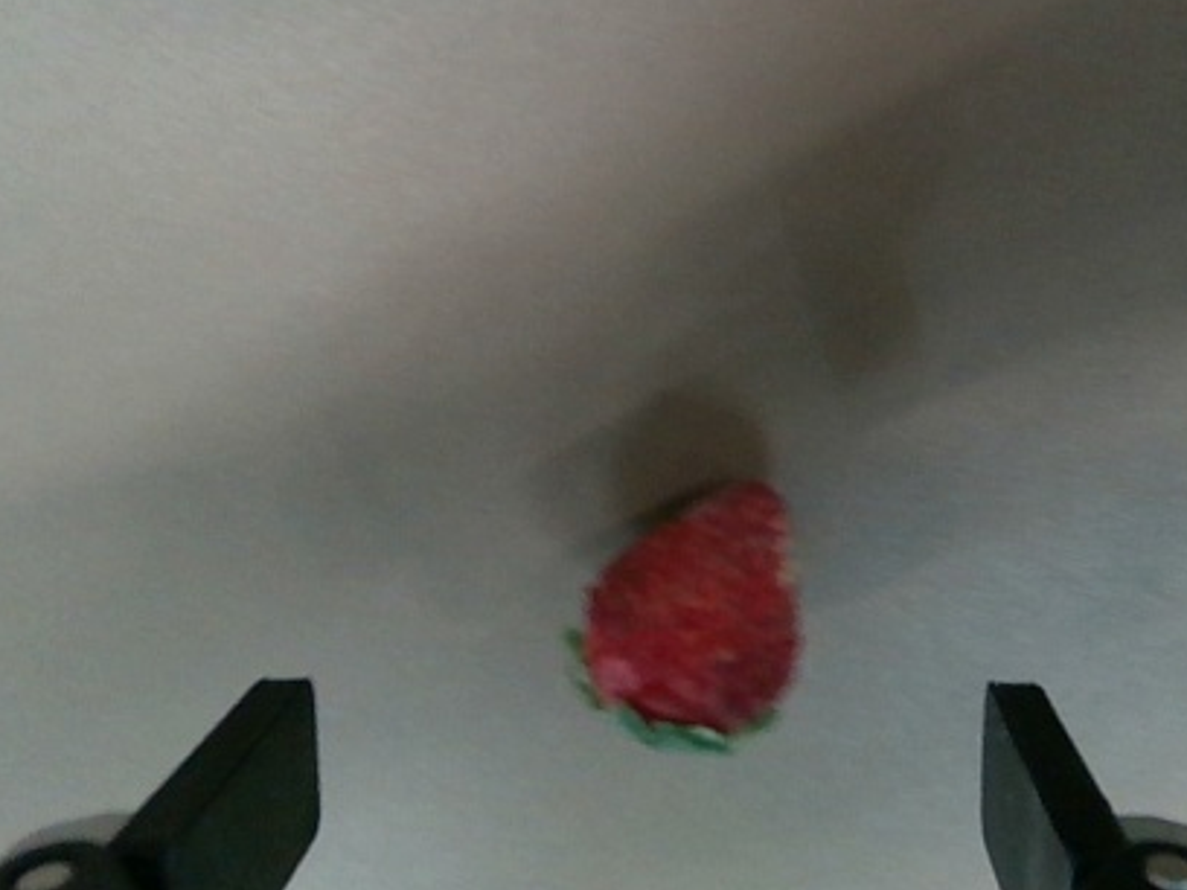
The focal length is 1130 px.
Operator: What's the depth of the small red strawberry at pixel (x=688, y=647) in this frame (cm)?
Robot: 14.8 centimetres
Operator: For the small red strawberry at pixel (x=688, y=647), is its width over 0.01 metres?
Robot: yes
